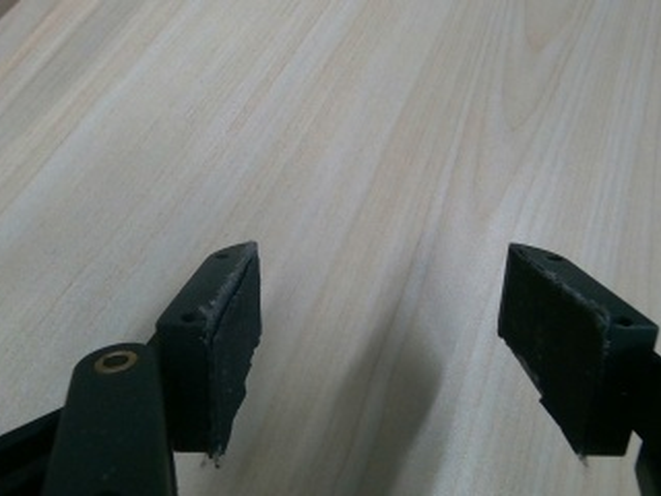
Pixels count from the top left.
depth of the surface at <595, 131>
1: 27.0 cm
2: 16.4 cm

2

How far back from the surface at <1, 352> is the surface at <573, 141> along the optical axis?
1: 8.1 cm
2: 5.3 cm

2

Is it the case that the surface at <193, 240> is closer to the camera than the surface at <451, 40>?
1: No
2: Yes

2

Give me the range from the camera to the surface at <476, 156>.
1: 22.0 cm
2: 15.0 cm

2

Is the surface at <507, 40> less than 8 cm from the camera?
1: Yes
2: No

2

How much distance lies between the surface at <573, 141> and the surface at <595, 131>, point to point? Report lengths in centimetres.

1.2 cm

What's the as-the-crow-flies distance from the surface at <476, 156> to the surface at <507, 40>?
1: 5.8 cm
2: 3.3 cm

1

